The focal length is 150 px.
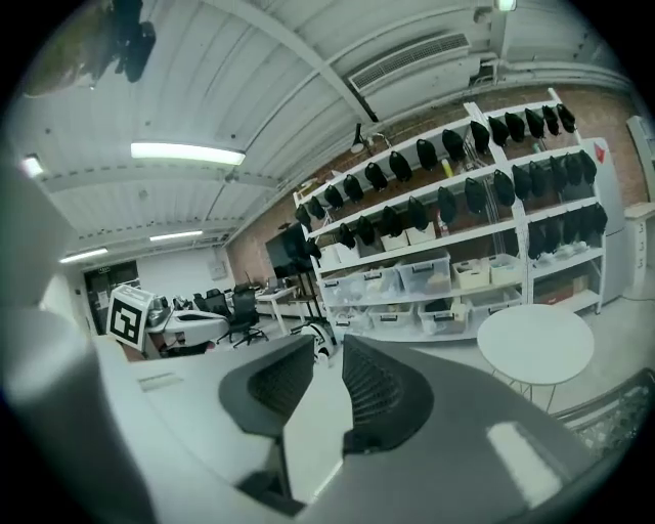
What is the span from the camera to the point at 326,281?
5.294 feet

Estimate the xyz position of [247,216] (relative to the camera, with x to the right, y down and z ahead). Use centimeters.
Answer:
(-227.9, -120.5, 387.1)

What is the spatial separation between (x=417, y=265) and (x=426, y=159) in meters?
0.826

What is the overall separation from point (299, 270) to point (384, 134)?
7.334 ft

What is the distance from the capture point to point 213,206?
2.807 m

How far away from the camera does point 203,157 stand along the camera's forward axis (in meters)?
1.119

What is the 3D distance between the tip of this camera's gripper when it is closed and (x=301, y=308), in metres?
3.093

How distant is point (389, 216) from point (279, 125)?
1.773 metres

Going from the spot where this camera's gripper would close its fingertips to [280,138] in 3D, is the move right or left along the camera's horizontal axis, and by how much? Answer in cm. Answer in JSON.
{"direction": "left", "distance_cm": 67.4}

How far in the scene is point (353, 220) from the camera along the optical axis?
1.450m

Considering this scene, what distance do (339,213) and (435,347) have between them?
2038 millimetres

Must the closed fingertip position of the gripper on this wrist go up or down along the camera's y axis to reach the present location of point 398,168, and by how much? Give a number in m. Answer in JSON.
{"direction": "up", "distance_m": 0.781}

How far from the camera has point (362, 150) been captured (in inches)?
71.70

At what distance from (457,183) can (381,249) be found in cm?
86.4

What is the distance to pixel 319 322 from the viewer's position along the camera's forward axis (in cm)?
253.8

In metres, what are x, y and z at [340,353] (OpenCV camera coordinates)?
(0.121, 1.117, 1.685)

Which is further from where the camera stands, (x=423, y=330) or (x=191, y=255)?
(x=191, y=255)

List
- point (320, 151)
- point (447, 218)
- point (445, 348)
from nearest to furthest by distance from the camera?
1. point (447, 218)
2. point (445, 348)
3. point (320, 151)

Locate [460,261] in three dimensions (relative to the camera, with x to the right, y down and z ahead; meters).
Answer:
(1.477, 0.014, 1.458)

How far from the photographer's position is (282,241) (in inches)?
94.01

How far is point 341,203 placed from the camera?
1472 mm

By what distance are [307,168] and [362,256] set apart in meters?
1.706

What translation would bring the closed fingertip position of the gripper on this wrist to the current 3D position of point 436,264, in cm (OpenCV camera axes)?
(80.3, -2.1, 92.0)

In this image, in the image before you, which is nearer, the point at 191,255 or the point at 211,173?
the point at 211,173

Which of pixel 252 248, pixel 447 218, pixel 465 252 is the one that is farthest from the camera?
pixel 252 248

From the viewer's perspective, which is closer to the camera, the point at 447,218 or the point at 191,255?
the point at 447,218

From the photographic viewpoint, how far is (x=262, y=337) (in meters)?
2.681
